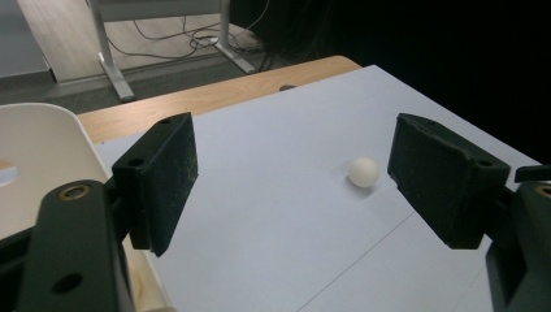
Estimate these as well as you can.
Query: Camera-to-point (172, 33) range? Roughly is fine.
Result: Roughly 2.21 m from the viewpoint.
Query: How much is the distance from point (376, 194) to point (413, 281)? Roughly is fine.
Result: Looks like 0.12 m.
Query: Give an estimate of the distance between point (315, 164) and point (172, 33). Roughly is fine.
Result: It comes to 2.24 m.
